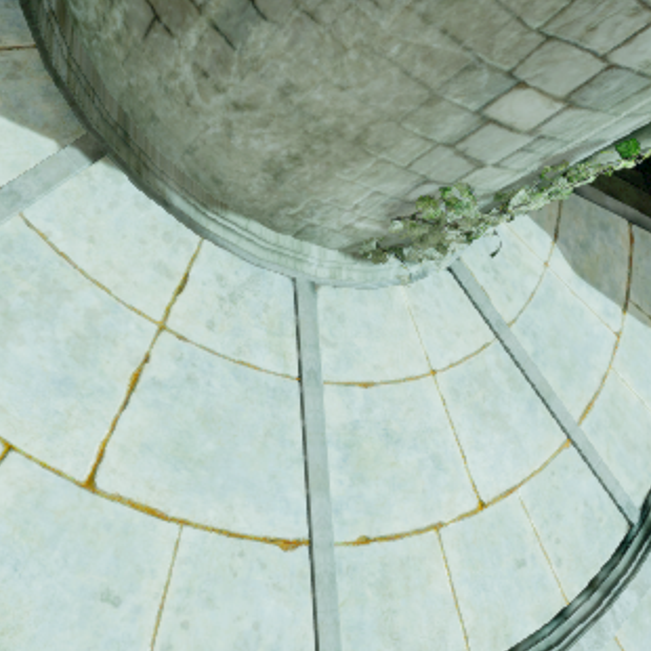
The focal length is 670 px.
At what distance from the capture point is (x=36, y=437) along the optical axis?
15.7 feet

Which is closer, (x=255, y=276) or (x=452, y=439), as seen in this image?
(x=255, y=276)

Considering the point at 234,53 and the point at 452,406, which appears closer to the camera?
the point at 234,53

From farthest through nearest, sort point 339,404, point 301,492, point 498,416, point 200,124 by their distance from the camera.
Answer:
point 498,416 → point 339,404 → point 301,492 → point 200,124

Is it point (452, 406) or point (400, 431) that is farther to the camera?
point (452, 406)

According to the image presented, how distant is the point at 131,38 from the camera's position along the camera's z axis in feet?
17.0

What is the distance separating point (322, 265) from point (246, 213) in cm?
94

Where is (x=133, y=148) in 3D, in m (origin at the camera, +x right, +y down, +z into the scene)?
(-1.72, -1.58, 5.77)

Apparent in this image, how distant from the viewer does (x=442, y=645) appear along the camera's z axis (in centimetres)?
629

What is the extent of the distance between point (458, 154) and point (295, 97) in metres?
1.31

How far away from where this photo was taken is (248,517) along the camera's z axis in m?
5.56

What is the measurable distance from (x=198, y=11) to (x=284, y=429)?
11.4 feet

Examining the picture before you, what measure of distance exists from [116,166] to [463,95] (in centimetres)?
302

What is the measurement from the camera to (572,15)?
3.92 m

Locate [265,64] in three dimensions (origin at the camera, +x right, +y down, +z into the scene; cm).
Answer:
(-44, -185, 468)

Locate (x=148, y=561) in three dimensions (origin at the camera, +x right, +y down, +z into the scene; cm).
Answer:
(-136, 178, 499)

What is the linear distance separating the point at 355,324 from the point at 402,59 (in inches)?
118

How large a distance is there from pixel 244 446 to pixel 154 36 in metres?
3.38

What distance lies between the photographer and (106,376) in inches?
205

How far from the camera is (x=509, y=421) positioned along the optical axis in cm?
763

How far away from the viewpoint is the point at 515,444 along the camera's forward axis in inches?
298

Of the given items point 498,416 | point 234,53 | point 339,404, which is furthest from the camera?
point 498,416

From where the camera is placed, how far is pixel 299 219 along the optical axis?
610 cm
